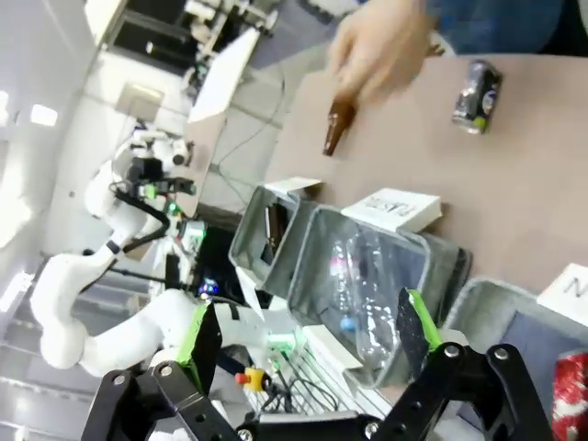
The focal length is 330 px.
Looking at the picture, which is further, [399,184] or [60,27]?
[60,27]

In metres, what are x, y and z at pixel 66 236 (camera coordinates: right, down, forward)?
(-3.685, 0.157, 4.595)

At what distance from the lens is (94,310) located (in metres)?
4.004

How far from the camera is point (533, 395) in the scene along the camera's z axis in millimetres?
68

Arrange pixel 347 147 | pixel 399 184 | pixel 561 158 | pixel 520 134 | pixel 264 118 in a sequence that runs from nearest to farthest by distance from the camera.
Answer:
pixel 561 158 → pixel 520 134 → pixel 399 184 → pixel 347 147 → pixel 264 118

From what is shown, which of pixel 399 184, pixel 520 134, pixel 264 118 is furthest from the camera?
pixel 264 118

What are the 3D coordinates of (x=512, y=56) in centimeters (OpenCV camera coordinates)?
(35.4, -27.6, 41.1)

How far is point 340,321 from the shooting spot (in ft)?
2.022

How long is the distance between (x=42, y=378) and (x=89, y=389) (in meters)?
0.523

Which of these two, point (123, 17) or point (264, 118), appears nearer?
point (264, 118)

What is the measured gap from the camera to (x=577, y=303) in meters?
0.225

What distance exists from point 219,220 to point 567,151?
1930mm

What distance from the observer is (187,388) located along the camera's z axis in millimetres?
87

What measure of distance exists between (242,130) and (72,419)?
292.2 cm

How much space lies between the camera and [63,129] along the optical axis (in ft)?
13.088

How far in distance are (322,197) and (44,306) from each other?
2.392 feet

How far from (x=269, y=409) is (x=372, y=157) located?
2.623 ft

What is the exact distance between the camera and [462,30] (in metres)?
0.464

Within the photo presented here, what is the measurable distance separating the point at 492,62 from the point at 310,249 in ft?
1.560

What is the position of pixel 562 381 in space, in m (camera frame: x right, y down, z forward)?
(0.282, 0.162, 0.241)

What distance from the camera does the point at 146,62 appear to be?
4.531 m

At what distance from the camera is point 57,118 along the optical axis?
356.2 centimetres

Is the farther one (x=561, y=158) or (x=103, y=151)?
(x=103, y=151)
